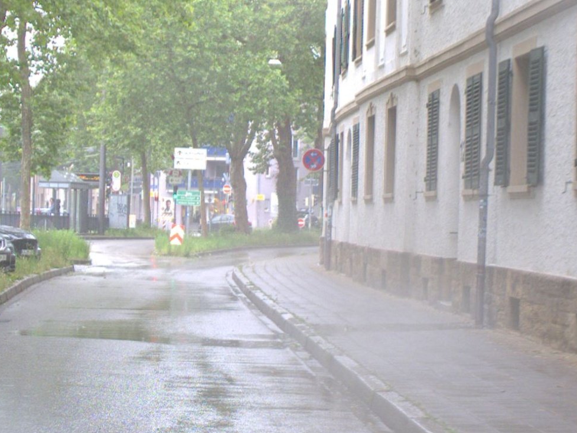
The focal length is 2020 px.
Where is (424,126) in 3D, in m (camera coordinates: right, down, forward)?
(2.24, -1.47, 33.52)

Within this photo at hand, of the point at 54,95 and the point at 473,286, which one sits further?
the point at 54,95

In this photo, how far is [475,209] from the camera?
30.0 metres

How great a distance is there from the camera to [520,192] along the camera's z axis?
25.2 meters

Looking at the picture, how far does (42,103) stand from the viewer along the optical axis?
63248 mm

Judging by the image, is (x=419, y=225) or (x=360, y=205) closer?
(x=419, y=225)

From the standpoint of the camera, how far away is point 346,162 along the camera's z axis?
52.9 m

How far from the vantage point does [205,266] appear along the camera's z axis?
262 feet

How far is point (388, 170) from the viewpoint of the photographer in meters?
39.4

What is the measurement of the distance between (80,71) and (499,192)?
4076 centimetres

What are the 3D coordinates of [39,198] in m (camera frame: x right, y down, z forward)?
(-7.79, -0.57, 63.23)

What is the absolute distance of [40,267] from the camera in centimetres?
4348

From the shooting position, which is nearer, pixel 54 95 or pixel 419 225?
pixel 419 225

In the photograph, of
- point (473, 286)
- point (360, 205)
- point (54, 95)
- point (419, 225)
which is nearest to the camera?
point (473, 286)

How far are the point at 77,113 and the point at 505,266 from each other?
3871cm

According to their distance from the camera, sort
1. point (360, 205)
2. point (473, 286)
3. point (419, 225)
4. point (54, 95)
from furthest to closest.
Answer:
point (54, 95)
point (360, 205)
point (419, 225)
point (473, 286)

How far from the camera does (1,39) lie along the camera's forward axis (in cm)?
5472

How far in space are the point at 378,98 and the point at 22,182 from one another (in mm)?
16339

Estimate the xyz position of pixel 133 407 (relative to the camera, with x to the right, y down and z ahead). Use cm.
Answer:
(-115, 141, 1499)

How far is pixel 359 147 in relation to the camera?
47908 millimetres

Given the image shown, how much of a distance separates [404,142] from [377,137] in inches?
169

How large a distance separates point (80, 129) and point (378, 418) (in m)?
50.1

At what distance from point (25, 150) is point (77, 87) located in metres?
2.61
